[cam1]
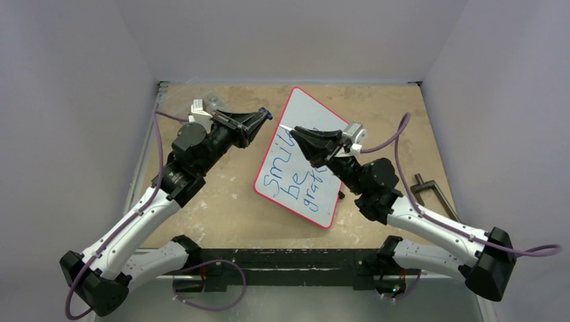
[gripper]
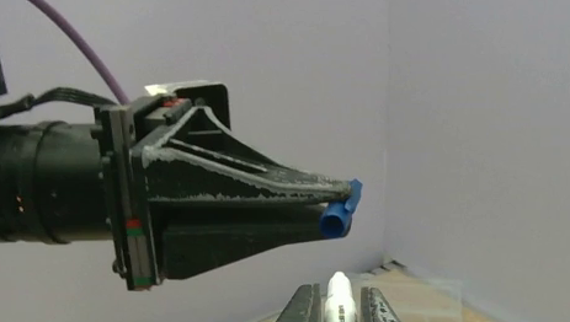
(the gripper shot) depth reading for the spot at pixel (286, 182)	8.8 inches
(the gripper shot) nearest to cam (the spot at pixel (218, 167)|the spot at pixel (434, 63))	the spot at pixel (218, 167)
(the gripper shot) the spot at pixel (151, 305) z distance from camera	30.9 inches
